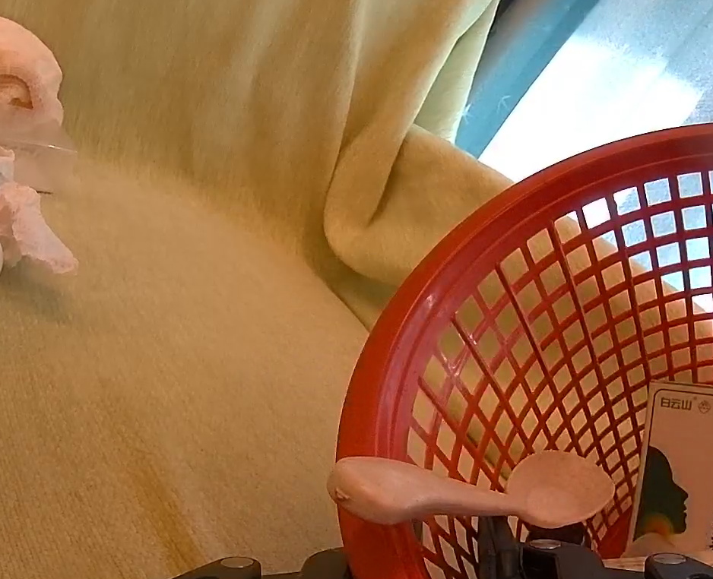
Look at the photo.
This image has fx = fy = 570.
1. how far is it point (695, 73) to point (168, 153)
(in m)
Best guess: 0.471 metres.
2. What depth does the camera see point (168, 153) at (m)?
Approximately 0.446 metres.
3. What's the distance to point (537, 66) from the camera position (m)?
Its depth is about 0.573 metres.
4. quick check: point (91, 317) or point (106, 519) closer to cam?
Point (106, 519) is in front.
